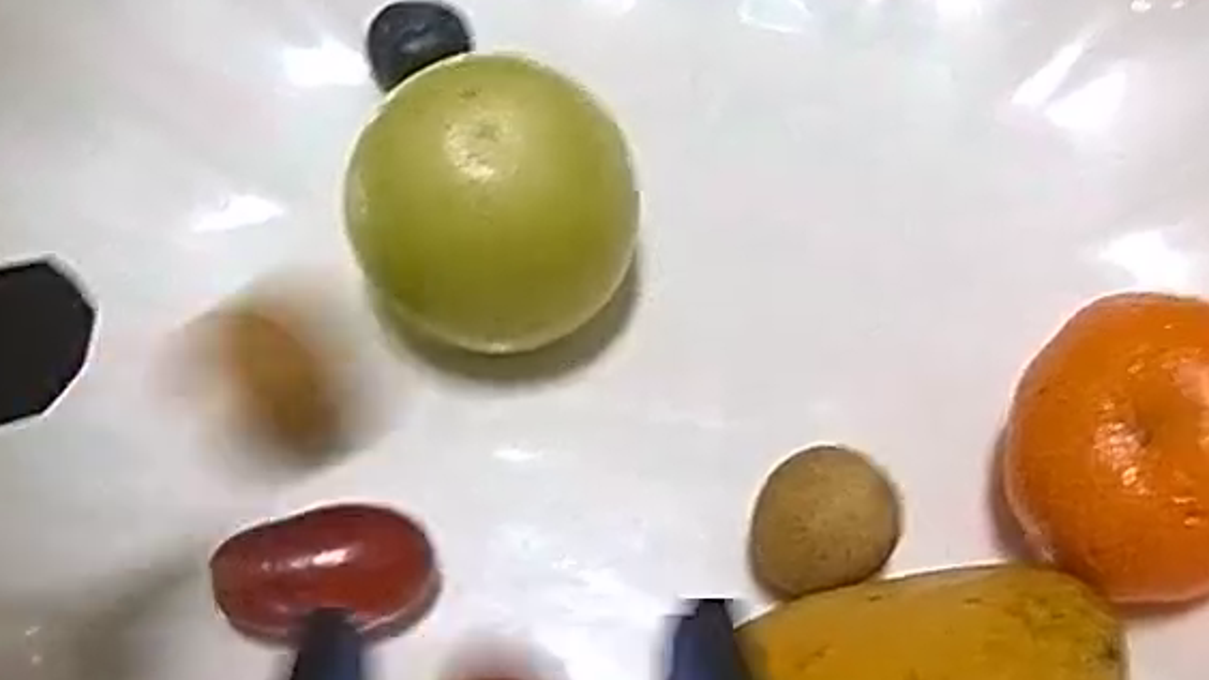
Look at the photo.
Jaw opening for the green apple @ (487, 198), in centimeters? 4.6 centimeters.
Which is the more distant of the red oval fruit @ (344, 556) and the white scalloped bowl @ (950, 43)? The white scalloped bowl.
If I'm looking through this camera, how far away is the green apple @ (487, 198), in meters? 0.198 meters.
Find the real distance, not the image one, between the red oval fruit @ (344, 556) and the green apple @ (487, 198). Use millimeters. 57 millimeters.
